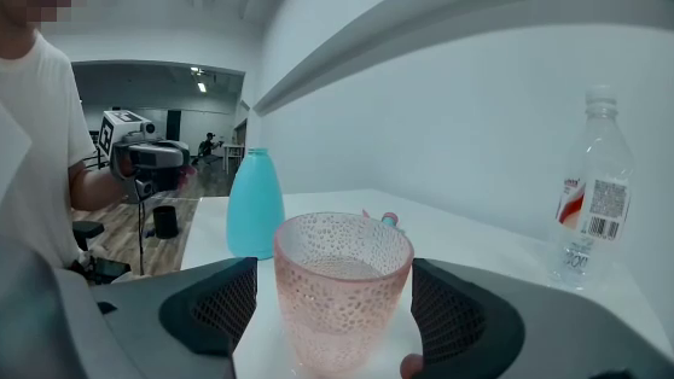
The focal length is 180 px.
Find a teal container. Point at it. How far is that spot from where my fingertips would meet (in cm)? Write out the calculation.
Where the fingertips would meet: at (320, 256), depth: about 10.7 cm
Teal container: at (255, 203), depth: about 20.5 cm
Forward = object depth - fingertip depth = 20.5 - 10.7 = 9.8 cm
Right of the fingertips: about -8.3 cm
Down from the fingertips: about -1.4 cm
Distance = sqrt(forward^2 + right^2 + down^2) = sqrt(9.8^2 + (-8.3)^2 + (-1.4)^2) = 12.9 cm
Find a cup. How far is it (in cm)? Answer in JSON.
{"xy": [343, 285], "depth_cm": 6.4}
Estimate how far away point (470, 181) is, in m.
0.458
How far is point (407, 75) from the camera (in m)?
0.639
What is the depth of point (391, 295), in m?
0.070
